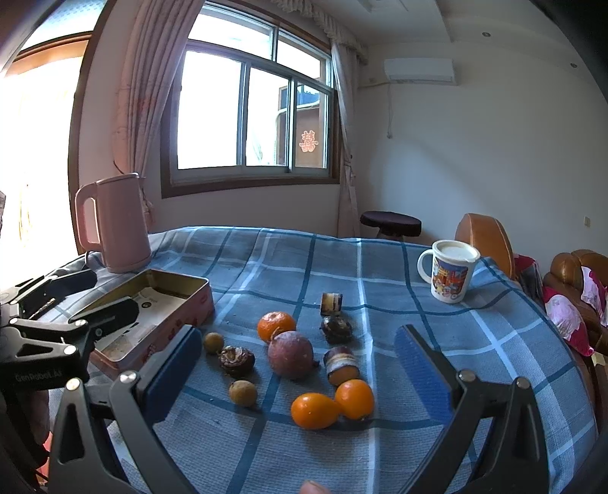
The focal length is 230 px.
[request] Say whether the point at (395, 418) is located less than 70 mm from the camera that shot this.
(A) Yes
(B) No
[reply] B
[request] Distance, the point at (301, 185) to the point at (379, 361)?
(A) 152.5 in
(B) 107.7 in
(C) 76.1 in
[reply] C
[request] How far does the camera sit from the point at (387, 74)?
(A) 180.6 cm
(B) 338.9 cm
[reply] A
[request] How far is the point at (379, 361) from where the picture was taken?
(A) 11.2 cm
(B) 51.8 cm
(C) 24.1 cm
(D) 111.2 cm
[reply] C
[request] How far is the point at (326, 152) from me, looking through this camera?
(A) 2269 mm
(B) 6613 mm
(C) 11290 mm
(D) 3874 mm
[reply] A
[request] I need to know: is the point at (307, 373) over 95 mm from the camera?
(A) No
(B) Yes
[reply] B
